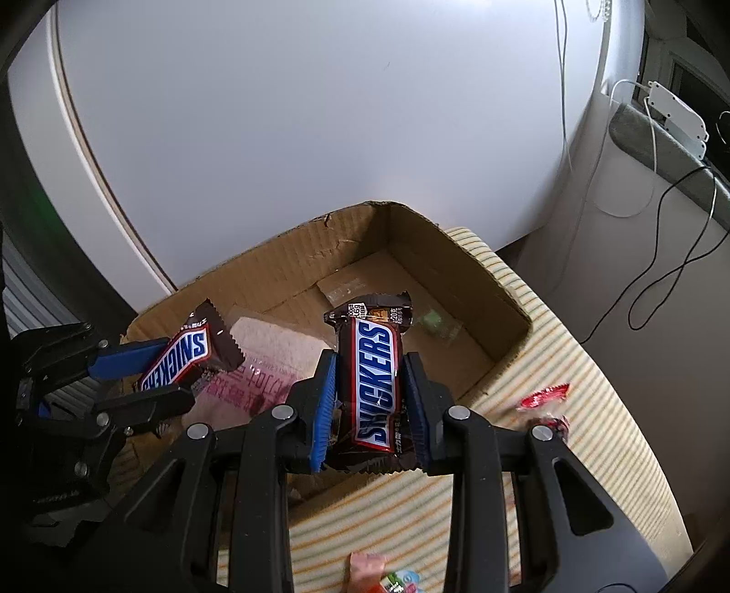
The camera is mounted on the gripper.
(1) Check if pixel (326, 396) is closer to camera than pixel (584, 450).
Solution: Yep.
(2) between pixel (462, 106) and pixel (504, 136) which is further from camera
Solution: Pixel (504, 136).
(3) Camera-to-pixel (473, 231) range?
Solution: Approximately 15.0 inches.
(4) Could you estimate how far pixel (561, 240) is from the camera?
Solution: Approximately 18.9 inches.
